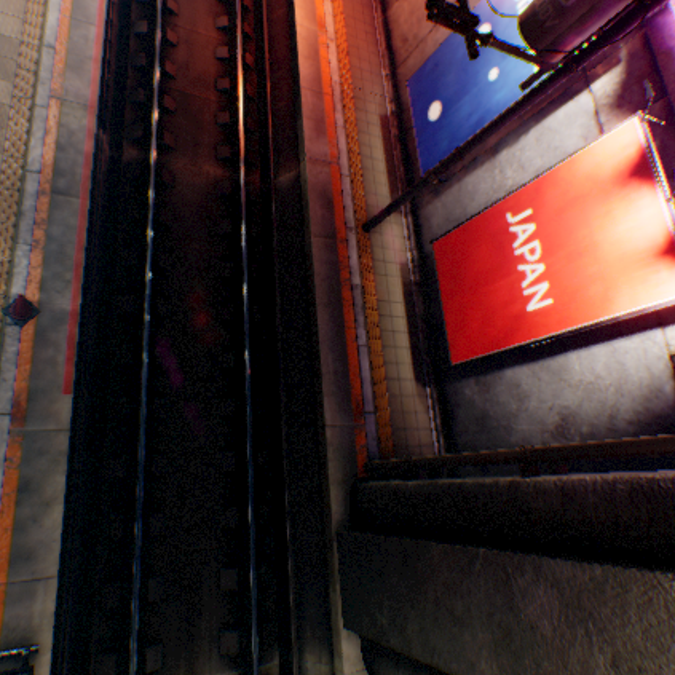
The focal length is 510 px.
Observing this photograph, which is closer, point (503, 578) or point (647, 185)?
point (503, 578)

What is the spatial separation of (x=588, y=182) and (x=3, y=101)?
9811mm

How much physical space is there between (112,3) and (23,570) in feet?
37.2

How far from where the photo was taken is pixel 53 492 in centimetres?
741

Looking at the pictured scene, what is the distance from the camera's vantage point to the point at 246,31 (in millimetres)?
12909

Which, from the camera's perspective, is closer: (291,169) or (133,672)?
(133,672)

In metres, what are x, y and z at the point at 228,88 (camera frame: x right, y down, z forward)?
(-2.73, -6.26, 12.14)

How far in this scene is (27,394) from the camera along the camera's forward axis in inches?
296

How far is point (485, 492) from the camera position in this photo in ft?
23.5

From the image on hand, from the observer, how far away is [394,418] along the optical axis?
10821 mm

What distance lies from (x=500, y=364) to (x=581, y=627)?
202 inches

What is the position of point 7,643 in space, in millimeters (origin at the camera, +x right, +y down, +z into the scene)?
(-4381, 4017, 6770)

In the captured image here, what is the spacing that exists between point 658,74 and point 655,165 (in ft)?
5.67

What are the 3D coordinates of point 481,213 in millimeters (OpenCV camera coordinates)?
(2649, -2362, 9609)

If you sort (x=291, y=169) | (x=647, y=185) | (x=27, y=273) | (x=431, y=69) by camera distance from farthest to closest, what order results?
(x=291, y=169) → (x=431, y=69) → (x=27, y=273) → (x=647, y=185)

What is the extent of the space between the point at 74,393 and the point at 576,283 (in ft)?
26.0

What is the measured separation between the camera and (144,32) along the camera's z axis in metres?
11.3

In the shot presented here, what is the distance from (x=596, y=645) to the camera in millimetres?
5353

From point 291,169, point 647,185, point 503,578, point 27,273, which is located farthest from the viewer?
point 291,169

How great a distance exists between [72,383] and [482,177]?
8.64 m

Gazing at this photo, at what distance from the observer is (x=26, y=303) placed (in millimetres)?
7332

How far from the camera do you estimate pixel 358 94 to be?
12.8 meters
